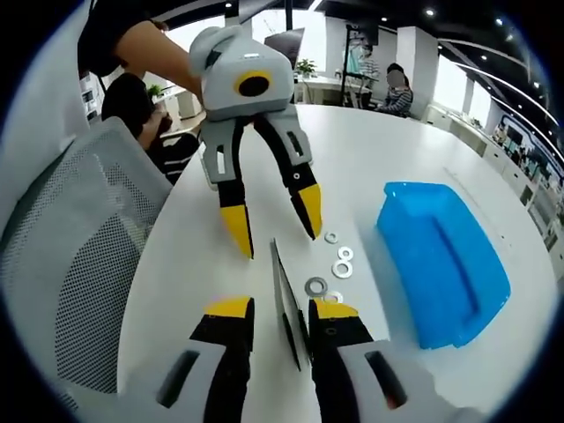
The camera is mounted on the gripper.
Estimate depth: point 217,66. 3.7 in.
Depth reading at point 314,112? 21.4 in.
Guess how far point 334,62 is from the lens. 117.1 in.
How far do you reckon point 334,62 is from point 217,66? 178.9 in.
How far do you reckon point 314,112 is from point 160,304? 24.8 in.
